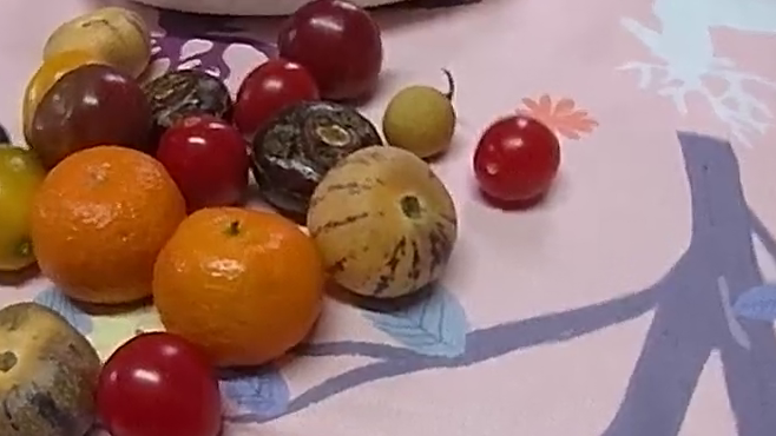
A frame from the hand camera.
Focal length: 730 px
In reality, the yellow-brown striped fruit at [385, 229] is 3.9 centimetres wide.
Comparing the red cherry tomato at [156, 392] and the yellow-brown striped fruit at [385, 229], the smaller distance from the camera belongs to the red cherry tomato.
